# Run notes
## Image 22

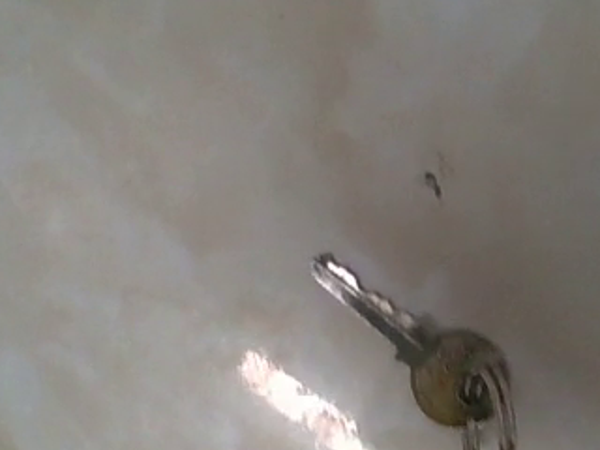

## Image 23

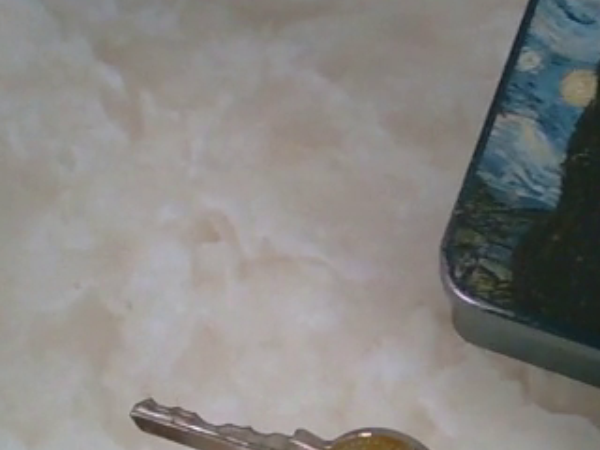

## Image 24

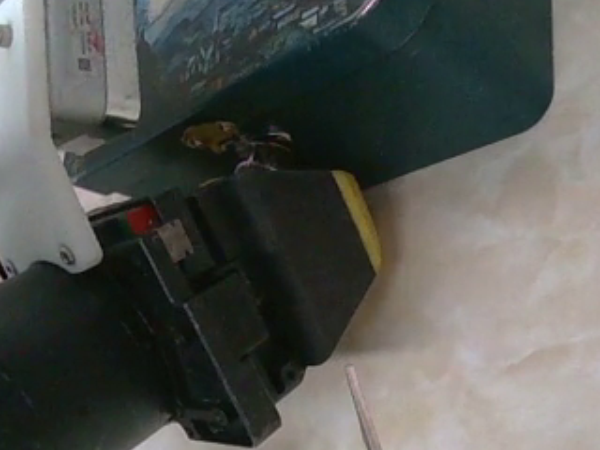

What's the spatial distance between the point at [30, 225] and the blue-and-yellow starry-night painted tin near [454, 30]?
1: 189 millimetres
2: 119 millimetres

2

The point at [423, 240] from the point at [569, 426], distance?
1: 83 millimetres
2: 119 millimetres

1

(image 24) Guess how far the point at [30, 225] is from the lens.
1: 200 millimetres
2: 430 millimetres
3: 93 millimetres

1

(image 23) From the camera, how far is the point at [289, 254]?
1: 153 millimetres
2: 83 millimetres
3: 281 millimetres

3

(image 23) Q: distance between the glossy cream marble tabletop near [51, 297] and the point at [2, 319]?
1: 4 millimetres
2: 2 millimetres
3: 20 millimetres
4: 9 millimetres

3

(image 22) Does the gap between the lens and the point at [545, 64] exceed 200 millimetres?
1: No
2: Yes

1

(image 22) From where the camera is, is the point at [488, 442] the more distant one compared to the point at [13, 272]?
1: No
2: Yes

1

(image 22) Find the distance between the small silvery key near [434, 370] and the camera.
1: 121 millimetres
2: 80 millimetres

1

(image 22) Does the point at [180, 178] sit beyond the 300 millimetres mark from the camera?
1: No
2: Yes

1

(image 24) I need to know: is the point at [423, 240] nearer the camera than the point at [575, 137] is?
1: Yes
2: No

2

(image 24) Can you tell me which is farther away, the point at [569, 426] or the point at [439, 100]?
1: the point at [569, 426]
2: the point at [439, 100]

2

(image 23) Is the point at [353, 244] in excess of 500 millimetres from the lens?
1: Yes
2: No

2

